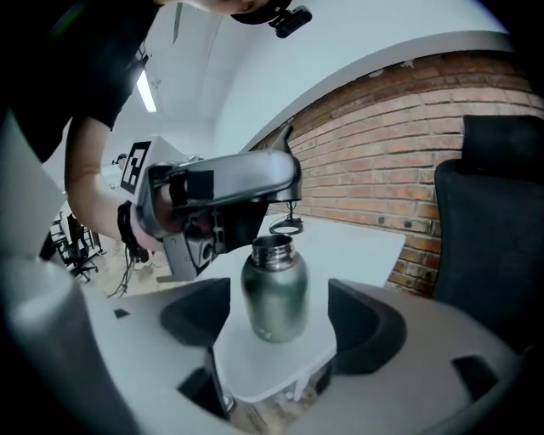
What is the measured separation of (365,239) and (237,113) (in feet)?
6.057

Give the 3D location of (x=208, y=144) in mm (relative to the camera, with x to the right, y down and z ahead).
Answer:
(-2008, -2039, 3319)

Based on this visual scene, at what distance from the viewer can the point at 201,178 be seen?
3.74 inches

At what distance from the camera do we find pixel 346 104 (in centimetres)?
46.2

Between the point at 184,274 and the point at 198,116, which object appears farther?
the point at 198,116

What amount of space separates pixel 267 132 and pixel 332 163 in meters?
0.669

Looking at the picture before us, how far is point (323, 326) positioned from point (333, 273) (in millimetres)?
137

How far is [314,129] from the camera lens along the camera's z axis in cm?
65.3

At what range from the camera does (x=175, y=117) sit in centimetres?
251.2

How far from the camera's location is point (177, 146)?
9.020ft

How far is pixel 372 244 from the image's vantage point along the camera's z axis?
34.5 cm

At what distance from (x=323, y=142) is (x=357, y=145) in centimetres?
19.9

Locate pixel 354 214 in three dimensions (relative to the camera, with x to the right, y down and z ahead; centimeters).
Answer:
(36.4, 0.7, 53.8)

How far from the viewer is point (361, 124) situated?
434 millimetres

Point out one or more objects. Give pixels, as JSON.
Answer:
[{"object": "grey-green bottle", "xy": [274, 292]}, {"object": "white table", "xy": [255, 364]}]

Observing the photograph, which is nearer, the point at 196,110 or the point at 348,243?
the point at 348,243

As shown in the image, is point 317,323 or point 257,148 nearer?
point 317,323

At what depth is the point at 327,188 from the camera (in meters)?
0.650
